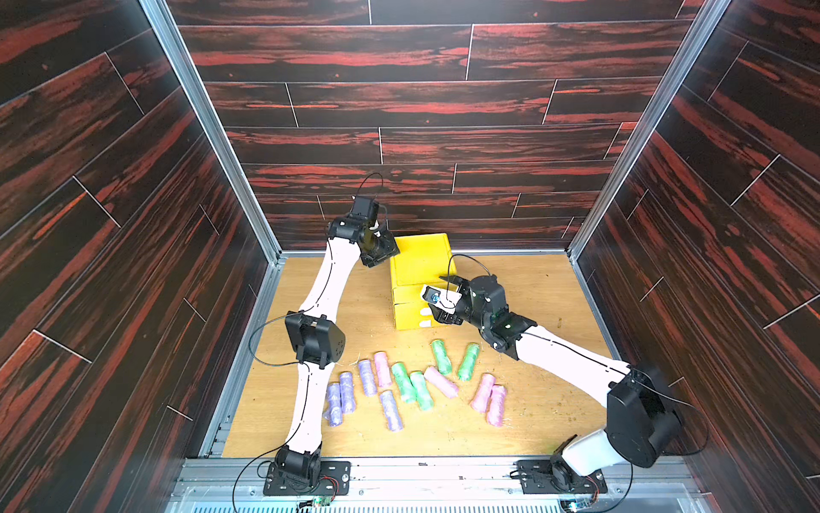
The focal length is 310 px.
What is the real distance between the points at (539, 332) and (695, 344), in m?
0.446
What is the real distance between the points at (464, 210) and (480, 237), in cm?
16.3
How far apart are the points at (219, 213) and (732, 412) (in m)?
1.347
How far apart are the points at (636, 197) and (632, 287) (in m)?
0.263
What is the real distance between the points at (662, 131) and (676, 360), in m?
0.614
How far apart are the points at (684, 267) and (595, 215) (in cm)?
39.1
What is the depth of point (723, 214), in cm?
66.3
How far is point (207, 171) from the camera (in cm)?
87.1
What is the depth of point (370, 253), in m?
0.794
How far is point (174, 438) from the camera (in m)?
0.740
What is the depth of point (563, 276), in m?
1.158
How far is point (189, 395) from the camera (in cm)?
79.7
